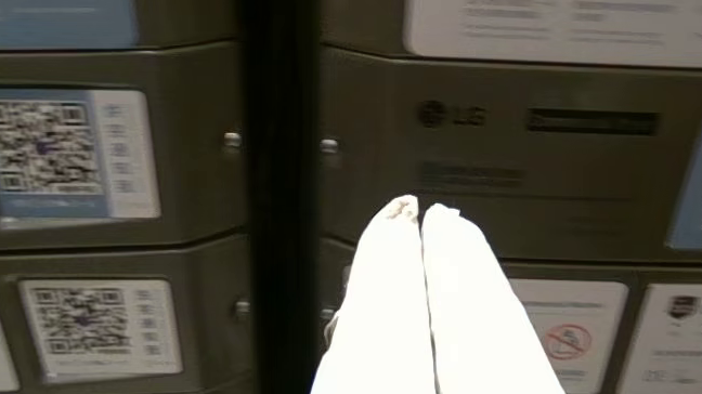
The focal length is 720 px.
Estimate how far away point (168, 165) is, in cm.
44.7
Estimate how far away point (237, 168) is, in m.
0.473
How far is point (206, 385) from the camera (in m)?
0.559
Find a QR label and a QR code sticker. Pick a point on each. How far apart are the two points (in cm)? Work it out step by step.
QR label: at (101, 318), depth ≈ 50.7 cm
QR code sticker: at (38, 132), depth ≈ 42.6 cm
Offset across the image ≈ 11.6 cm
Depth offset = 50.7 - 42.6 = 8.1 cm
Total distance = sqrt(offset across the image^2 + depth offset^2) = sqrt(11.6^2 + 8.1^2) = 14.1 cm
